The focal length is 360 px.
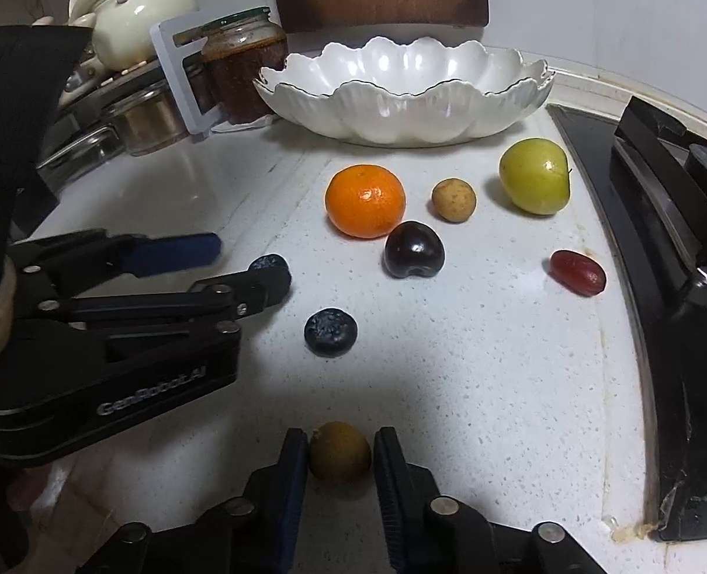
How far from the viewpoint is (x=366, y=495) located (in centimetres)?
11.2

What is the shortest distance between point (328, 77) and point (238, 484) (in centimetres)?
42.7

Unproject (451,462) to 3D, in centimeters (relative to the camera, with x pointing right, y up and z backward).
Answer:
(3.6, -6.2, -11.6)

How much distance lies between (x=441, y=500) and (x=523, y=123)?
36.5 cm

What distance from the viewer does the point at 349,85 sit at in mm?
211

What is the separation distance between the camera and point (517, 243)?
19.2 cm

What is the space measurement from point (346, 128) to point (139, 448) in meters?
0.253

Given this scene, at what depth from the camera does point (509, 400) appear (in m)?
0.129

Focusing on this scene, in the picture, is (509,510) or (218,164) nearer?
(509,510)

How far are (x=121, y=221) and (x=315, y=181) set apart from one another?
198 millimetres

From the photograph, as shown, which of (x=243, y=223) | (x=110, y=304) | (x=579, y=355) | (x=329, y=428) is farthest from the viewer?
(x=243, y=223)

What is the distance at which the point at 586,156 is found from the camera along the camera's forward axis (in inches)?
10.23

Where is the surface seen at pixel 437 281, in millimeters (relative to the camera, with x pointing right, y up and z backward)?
(42, 4, -179)

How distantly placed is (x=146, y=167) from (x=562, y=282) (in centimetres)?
46.0

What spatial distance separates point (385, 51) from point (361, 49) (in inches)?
1.17

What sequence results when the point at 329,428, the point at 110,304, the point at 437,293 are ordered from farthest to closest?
the point at 437,293 > the point at 329,428 > the point at 110,304

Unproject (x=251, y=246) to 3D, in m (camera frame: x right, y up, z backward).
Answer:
(-0.064, 0.027, -0.221)

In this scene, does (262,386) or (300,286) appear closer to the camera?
(262,386)

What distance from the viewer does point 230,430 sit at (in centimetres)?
13.6

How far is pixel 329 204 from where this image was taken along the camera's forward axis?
0.651 ft

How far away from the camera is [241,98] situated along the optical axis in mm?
369

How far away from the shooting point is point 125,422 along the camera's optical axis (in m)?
0.072

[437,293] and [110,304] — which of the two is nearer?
[110,304]
